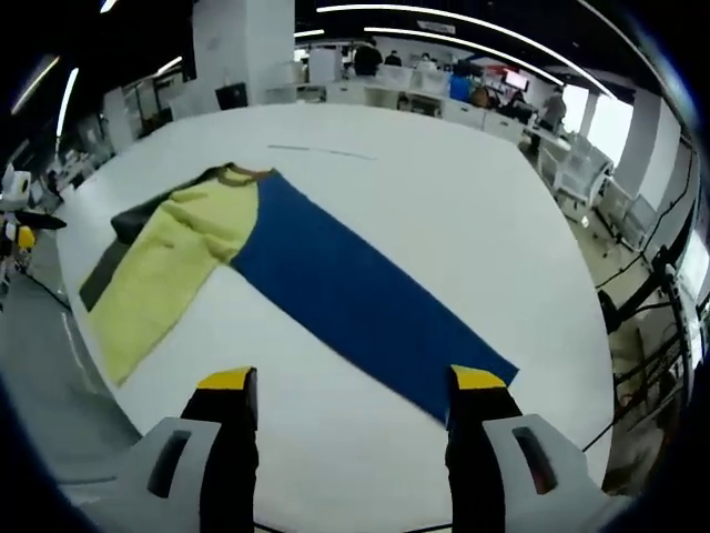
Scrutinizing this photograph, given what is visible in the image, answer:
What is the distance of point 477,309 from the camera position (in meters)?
0.215

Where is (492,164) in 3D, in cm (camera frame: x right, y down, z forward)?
(36.5, -26.4, 49.0)

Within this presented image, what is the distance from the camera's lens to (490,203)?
35.5 centimetres

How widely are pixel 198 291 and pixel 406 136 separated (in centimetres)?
61.7

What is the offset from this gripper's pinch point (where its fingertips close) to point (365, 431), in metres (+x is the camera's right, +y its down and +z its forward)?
(-0.001, 0.067, 0.016)

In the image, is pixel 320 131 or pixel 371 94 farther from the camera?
pixel 371 94

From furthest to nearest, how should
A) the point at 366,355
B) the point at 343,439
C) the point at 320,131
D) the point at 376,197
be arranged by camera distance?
1. the point at 320,131
2. the point at 376,197
3. the point at 366,355
4. the point at 343,439

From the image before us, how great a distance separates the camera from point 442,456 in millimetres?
125

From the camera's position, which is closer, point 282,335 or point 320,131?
point 282,335

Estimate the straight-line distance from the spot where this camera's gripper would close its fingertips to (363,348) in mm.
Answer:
62

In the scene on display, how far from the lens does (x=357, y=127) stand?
0.612m

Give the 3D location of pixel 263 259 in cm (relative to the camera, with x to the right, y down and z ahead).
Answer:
(-9.8, -0.8, 25.0)

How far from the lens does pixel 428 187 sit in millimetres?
374

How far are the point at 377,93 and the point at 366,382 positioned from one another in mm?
2889

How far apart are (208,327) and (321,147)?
44.9 centimetres

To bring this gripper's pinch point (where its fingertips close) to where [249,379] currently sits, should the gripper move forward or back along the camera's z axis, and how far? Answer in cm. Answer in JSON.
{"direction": "back", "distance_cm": 4.4}

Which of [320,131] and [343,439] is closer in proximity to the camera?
[343,439]

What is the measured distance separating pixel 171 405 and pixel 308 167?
42.7cm

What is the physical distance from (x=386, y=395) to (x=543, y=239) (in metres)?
0.358

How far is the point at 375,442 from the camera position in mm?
137

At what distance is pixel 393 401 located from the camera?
160 millimetres

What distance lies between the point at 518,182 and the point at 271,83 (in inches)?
112.60

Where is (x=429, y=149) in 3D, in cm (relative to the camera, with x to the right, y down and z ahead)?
(19.6, -29.2, 51.0)

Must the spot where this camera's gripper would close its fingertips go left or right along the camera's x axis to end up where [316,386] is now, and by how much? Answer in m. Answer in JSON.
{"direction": "left", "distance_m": 0.038}

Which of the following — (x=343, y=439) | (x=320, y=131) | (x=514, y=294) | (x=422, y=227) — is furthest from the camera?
(x=320, y=131)

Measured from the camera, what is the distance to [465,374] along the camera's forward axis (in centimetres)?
9.0

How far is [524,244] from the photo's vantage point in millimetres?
286
